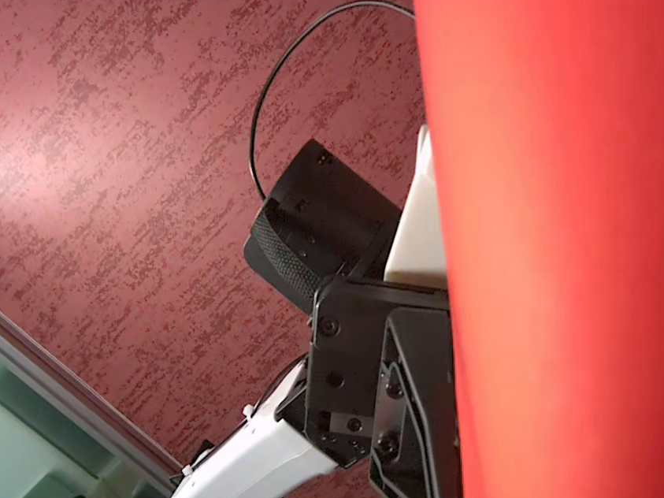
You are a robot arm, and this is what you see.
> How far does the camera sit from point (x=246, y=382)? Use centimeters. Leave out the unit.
75.4
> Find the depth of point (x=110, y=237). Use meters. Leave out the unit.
0.715
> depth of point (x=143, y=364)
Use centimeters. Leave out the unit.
75.2
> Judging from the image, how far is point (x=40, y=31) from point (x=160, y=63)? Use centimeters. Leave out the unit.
13.0
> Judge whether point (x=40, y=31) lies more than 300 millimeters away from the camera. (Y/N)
Y
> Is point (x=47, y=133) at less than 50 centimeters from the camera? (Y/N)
N
